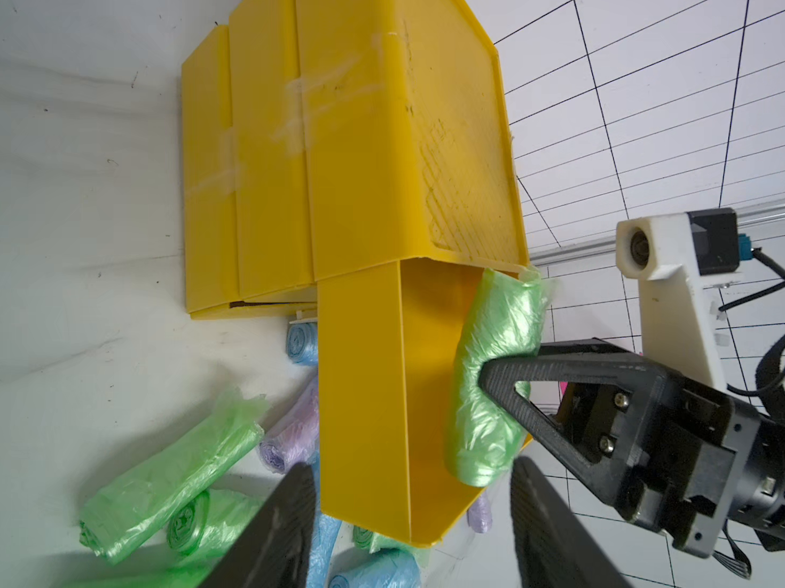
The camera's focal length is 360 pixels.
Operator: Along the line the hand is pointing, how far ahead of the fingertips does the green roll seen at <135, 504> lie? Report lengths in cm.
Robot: 7.0cm
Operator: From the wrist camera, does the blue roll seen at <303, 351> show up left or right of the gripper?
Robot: Left
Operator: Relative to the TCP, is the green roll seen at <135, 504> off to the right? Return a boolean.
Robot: False
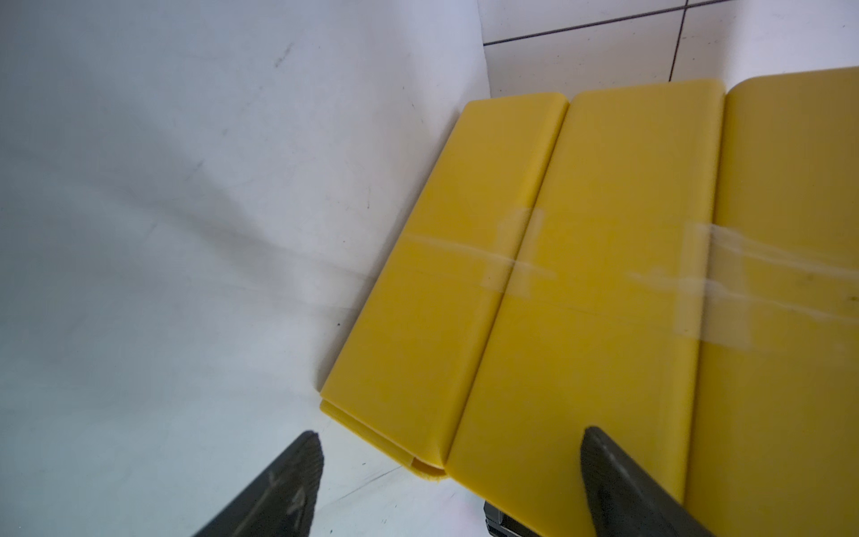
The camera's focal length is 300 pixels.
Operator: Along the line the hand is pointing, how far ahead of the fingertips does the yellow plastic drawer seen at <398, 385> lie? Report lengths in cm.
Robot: 3.8cm
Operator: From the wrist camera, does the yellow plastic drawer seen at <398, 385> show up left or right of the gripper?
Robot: Left
